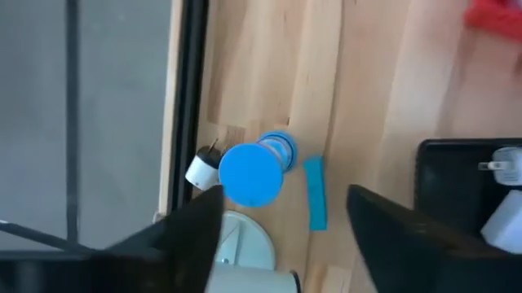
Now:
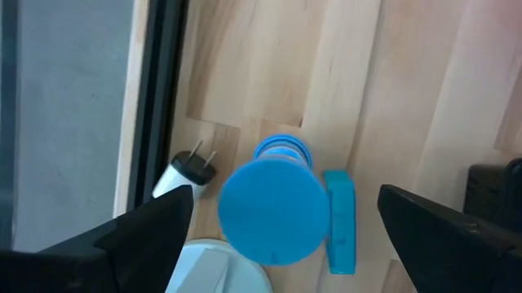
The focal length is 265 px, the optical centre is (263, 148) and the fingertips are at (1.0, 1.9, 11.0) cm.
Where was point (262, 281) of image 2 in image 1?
[264, 238]
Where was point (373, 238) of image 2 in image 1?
[340, 203]
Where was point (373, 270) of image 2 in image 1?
[341, 226]
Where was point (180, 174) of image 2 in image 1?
[203, 161]
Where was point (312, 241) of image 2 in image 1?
[271, 190]
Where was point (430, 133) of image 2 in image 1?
[386, 123]
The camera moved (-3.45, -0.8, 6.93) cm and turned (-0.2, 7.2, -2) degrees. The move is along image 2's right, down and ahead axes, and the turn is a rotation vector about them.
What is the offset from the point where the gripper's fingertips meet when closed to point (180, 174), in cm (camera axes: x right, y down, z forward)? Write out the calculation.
Match in image 1: (203, 161)
Lens distortion: small
Corrected for the turn = (203, 161) rotated by (0.2, -7.2, 2) degrees = (166, 158)
Parallax in y = 158 - 174 = -16 px
Pixels from centre = 158 - 148 = 10 px
Depth = (focal length * move down - pixels from centre * move ahead) / parallax = (265 * (-0.8) - 10 * 6.93) / (-16) = (-212 - 69.3) / (-16) = -281.3 / (-16) = 17.6 cm
Right of the camera = (x - centre x) * depth / focal length = (180 - 263) * 17.6 / 265 = -5.5 cm
Down from the camera = (y - centre y) * depth / focal length = (174 - 148) * 17.6 / 265 = 1.7 cm
From the fingertips = (right, down, depth) - fingertips = (-5.5, 1.7, 17.6) - (1.0, 1.9, 11.0) = (-6.5, -0.2, 6.6) cm
Would the fingertips close on that exact spot? no
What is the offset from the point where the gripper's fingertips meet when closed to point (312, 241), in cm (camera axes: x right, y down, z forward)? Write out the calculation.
Match in image 1: (271, 190)
Lens distortion: small
Corrected for the turn = (271, 190) rotated by (0.2, -7.2, 2) degrees = (236, 189)
Parallax in x = 236 - 312 = -76 px
Pixels from centre = 236 - 263 = -27 px
Depth = (focal length * move right - pixels from centre * move ahead) / parallax = (265 * (-3.45) - (-27) * 6.93) / (-76) = (-914.25 - (-187.11)) / (-76) = -727.14 / (-76) = 9.6 cm
Right of the camera = (x - centre x) * depth / focal length = (312 - 263) * 9.6 / 265 = 1.8 cm
Down from the camera = (y - centre y) * depth / focal length = (241 - 148) * 9.6 / 265 = 3.4 cm
From the fingertips = (right, down, depth) - fingertips = (1.8, 3.4, 9.6) - (1.0, 1.9, 11.0) = (0.8, 1.5, -1.4) cm
Would the fingertips close on that exact spot? yes
